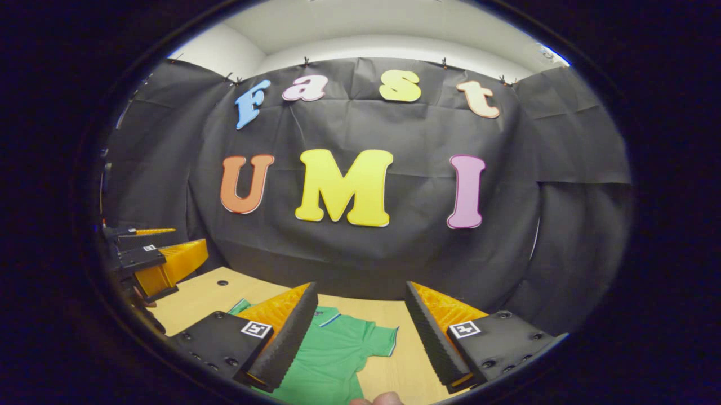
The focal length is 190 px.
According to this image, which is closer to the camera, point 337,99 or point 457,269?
point 457,269

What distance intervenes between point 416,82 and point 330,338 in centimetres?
123.2

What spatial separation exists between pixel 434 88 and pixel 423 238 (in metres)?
0.826

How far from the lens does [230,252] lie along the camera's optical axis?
2.187 ft

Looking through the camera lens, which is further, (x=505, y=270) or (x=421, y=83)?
(x=421, y=83)

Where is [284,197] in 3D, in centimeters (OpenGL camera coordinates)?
(-30.7, 4.3, -66.8)

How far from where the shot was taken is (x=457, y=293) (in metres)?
0.612

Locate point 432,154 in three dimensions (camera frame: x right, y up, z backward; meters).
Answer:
(0.273, 0.229, -0.632)

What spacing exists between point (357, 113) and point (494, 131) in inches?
25.18

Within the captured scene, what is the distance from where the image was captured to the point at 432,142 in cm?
63.8

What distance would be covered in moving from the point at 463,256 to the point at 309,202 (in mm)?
647

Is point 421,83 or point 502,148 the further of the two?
point 421,83

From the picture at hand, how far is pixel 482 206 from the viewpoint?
0.588 metres

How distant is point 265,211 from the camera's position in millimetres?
665

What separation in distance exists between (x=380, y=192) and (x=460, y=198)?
304 millimetres

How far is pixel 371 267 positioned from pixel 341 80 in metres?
1.005

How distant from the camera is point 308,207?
660 mm

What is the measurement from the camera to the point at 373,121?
2.205 ft

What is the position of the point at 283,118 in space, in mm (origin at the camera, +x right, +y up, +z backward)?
(-368, 473, -696)

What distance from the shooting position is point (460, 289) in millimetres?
610

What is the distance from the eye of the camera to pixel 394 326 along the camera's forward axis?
1.503ft
